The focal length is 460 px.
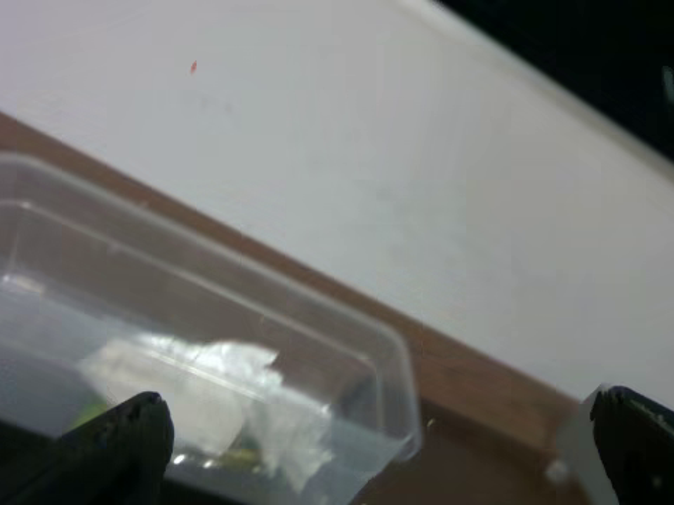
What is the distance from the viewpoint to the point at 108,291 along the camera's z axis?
1.227 ft

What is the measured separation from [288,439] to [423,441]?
0.711 feet

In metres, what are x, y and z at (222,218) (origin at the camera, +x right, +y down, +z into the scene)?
(-0.154, -0.047, 0.640)

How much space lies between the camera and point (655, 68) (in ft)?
1.76

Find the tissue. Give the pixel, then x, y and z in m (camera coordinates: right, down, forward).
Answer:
(215,400), at (-0.072, 0.089, 0.281)

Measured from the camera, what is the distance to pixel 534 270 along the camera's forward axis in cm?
64.6

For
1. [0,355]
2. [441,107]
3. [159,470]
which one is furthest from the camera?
[441,107]

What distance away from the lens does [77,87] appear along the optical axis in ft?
1.92

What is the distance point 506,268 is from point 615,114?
0.821 ft

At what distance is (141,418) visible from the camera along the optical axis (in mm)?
90

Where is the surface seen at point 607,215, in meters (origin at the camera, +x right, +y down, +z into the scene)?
(0.382, -0.053, 0.609)

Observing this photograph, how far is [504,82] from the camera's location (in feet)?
1.81

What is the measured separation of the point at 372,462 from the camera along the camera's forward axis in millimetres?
271

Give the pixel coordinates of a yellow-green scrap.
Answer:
(87, 415)

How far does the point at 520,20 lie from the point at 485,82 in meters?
0.08

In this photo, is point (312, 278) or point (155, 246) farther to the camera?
point (312, 278)

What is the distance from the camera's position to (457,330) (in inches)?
27.19

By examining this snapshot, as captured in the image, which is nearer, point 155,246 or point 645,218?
point 155,246

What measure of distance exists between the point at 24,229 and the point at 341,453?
0.895 feet
